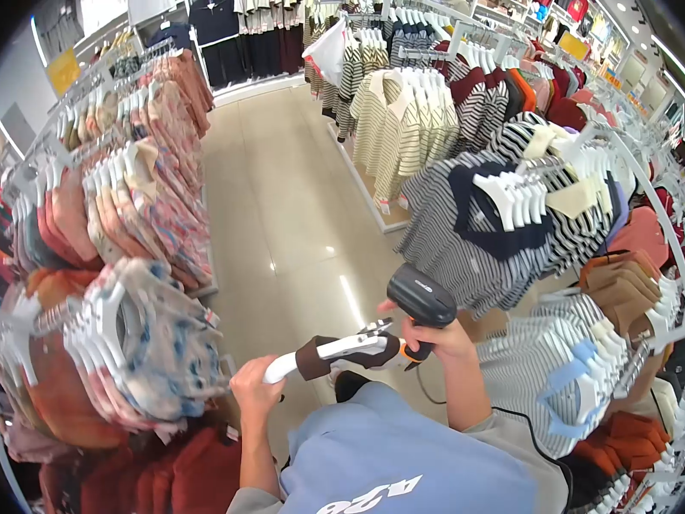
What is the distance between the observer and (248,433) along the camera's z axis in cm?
37.0

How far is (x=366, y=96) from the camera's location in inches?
38.05

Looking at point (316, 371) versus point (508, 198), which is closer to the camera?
point (316, 371)

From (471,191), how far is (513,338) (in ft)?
1.38

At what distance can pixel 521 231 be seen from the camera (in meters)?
0.55

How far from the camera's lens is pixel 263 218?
5.716 feet

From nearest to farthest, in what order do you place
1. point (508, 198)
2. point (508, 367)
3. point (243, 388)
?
point (243, 388) < point (508, 198) < point (508, 367)

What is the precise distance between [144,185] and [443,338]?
871mm

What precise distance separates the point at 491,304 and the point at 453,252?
20.4 centimetres

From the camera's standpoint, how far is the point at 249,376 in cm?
38.7

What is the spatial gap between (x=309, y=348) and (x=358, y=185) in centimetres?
170.2

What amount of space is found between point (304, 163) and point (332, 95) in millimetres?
717

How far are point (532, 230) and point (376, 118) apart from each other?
2.494 ft

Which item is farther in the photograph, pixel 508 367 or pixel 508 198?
pixel 508 367

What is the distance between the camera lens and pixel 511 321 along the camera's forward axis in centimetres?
64.4

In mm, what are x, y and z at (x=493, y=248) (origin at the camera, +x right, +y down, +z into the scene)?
(391, -26, 603)

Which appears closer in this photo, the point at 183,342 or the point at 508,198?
the point at 508,198

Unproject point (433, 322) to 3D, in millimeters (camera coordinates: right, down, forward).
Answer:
(120, 85, 325)

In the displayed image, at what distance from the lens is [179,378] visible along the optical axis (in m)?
0.55

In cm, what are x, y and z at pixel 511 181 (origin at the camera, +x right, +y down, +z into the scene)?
(41.8, -19.3, 54.2)

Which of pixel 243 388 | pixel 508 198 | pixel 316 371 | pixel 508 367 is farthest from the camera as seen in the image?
pixel 508 367

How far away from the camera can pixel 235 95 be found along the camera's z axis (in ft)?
7.96

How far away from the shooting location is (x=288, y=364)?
0.42 meters
